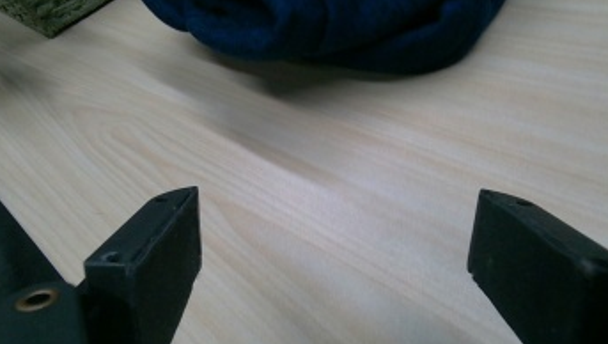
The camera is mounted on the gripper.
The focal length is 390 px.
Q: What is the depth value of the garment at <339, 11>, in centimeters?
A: 16.9 cm
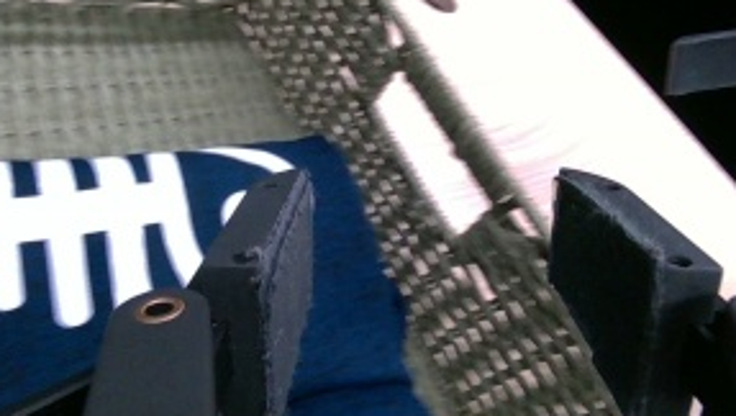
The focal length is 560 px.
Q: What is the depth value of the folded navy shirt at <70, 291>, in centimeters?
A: 19.6 cm
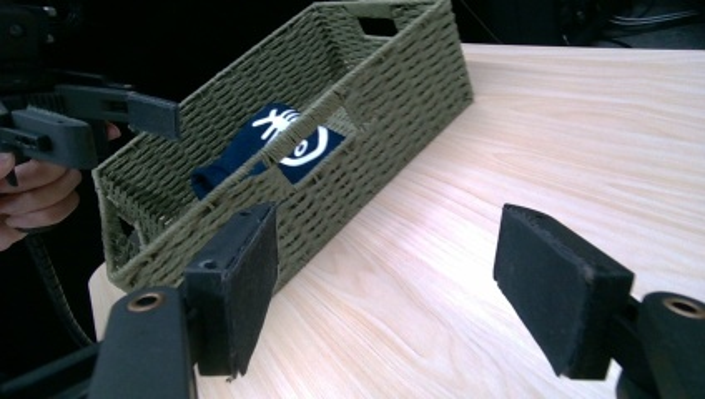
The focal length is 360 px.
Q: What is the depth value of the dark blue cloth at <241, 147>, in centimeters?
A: 46.8 cm
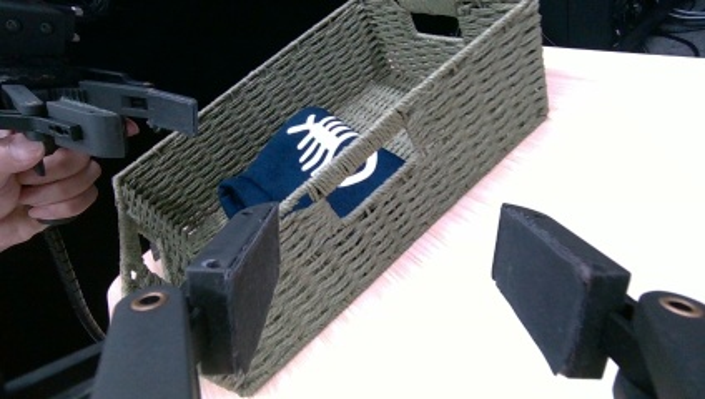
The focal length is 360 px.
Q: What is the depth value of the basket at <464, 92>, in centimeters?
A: 28.6 cm
